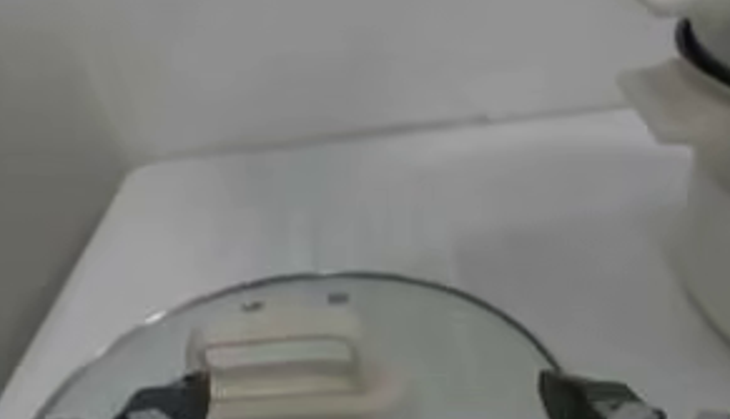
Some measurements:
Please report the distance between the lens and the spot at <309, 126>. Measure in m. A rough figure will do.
Looks like 0.74 m.
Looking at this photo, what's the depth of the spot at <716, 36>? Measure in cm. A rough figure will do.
Close to 38 cm.
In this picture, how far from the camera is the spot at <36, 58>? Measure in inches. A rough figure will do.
Somewhere near 27 in.
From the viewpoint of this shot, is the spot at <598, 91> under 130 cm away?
Yes
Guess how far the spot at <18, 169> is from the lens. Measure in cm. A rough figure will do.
74 cm from the camera.
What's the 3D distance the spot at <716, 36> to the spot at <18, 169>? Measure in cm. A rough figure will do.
That's roughly 60 cm.
